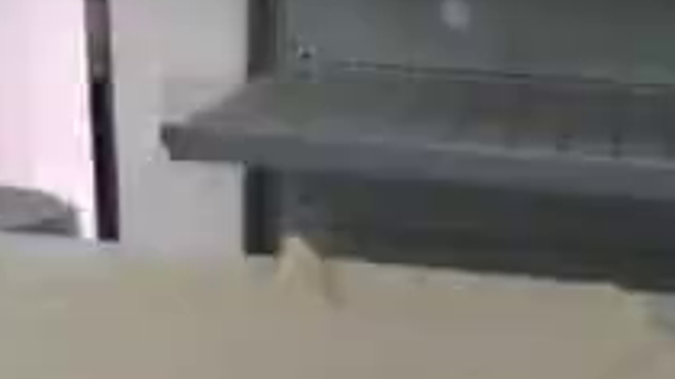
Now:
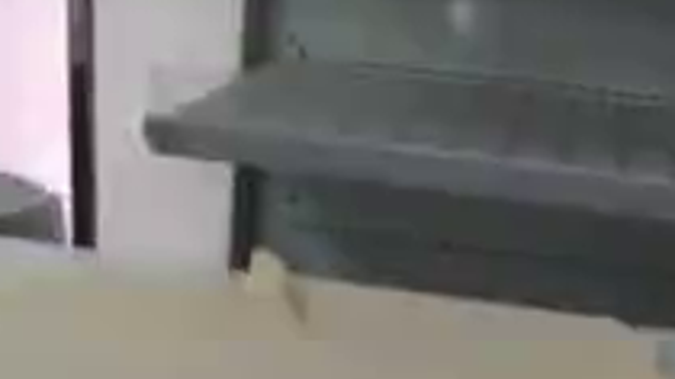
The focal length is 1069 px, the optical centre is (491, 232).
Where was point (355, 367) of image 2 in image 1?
[386, 333]
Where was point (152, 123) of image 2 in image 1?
[168, 131]
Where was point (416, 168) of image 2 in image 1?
[422, 162]
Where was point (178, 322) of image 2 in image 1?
[225, 301]
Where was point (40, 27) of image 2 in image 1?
[49, 44]
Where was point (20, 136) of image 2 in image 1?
[35, 151]
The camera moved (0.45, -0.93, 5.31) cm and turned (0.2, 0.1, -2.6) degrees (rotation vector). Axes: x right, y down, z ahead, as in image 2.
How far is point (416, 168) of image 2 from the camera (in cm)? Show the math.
Match in image 1: (422, 162)
Lens distortion: small
Corrected for the turn = (422, 162) rotated by (-0.2, -0.1, 2.6) degrees = (423, 163)
Parallax in x = 423 - 416 = 7 px, too small to triangulate
Estimated depth: about 103.1 cm
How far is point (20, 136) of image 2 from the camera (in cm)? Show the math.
Match in image 1: (35, 151)
Lens distortion: small
Corrected for the turn = (35, 151) rotated by (-0.2, -0.1, 2.6) degrees = (37, 134)
Parallax in x = 37 - 20 = 17 px
Pixels from centre = 37 - 491 = -454 px
Depth = (focal length * move right - pixels from centre * move ahead) / parallax = (1069 * 0.45 - (-454) * 5.31) / 17 = (481.05 - (-2410.74)) / 17 = 2891.79 / 17 = 170.1 cm
